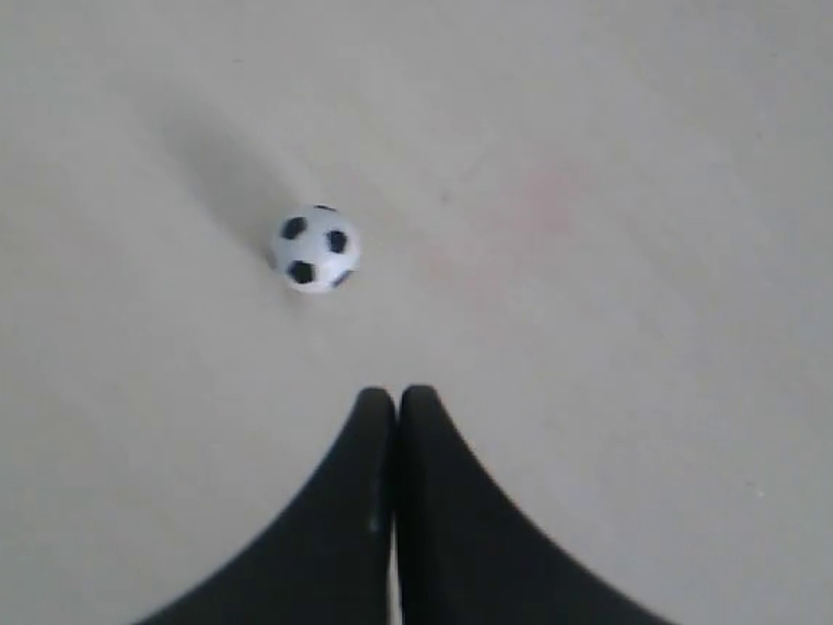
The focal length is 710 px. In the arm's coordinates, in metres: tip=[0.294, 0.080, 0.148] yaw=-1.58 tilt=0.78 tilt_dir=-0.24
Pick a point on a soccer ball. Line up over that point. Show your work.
Soccer ball: at (314, 245)
Where the gripper would land: (295, 498)
Offset right in the image ≈ -0.003 m
Offset up in the image ≈ 0.088 m
Image right, in the arm's axes = (cos(yaw), sin(yaw)) = (cos(-1.58), sin(-1.58)) = (-0.009, -1.000)
Image up, in the arm's axes = (-sin(yaw), cos(yaw)) = (1.000, -0.009)
Move = offset right * image right + offset up * image up = -0.003 * (-0.009, -1.000) + 0.088 * (1.000, -0.009) = (0.088, 0.002) m
New position = tip + move = (0.294, 0.080) + (0.088, 0.002) = (0.382, 0.082) m
Length of the move = sqrt(0.088^2 + 0.002^2) = 0.088 m
Already lined up (within 0.02 m)? 0.088 >= 0.02, so no
